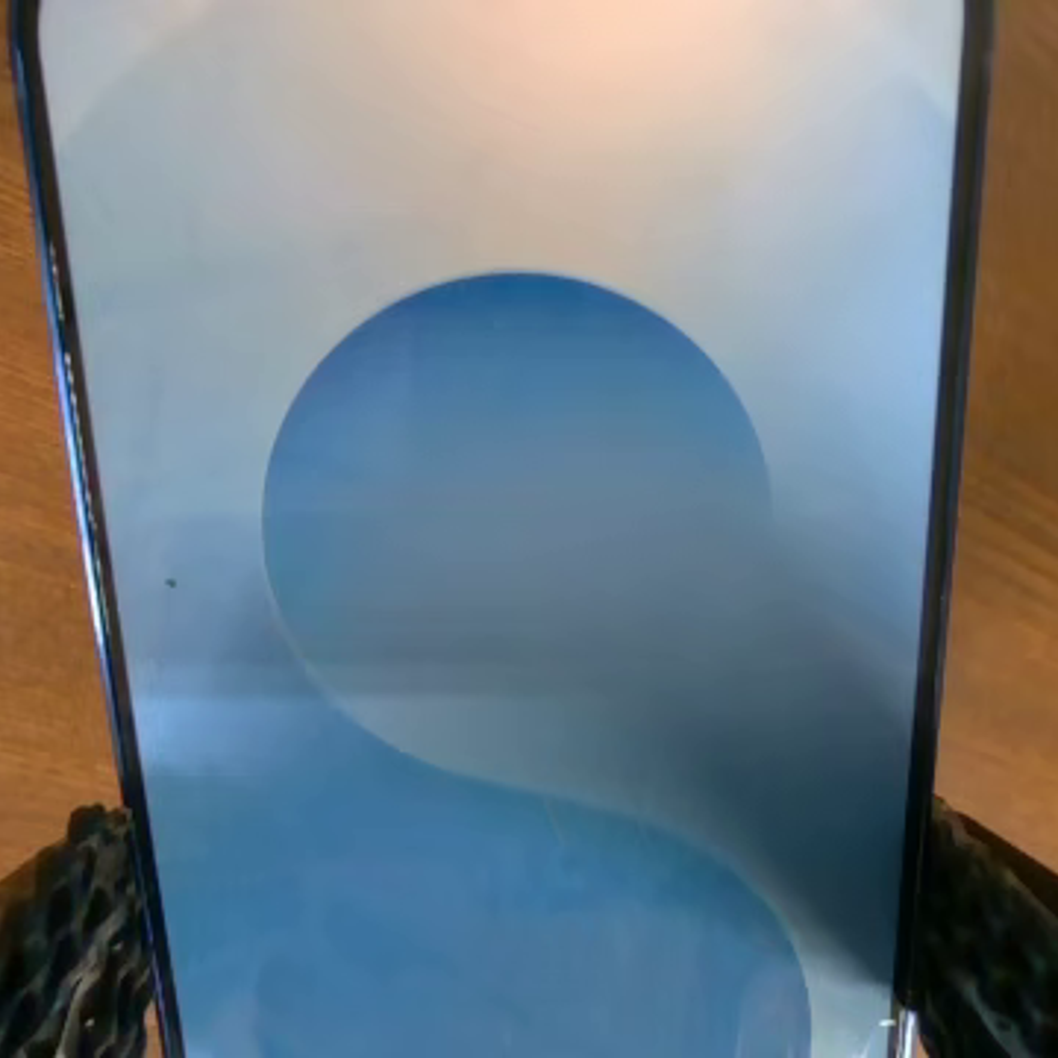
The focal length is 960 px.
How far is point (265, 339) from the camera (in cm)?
8.6
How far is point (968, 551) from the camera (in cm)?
35.9
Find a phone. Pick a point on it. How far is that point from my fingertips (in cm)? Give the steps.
Where the fingertips would meet: pixel (532, 868), depth ≈ 9.5 cm
Phone: pixel (512, 260), depth ≈ 8.5 cm
Ahead = object depth - fingertip depth = 8.5 - 9.5 = -1.0 cm
Right of the fingertips ≈ -0.2 cm
Down from the fingertips ≈ -5.8 cm
Distance = sqrt(ahead^2 + right^2 + down^2) = sqrt((-1.0)^2 + (-0.2)^2 + (-5.8)^2) = 5.9 cm
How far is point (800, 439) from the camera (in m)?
0.09
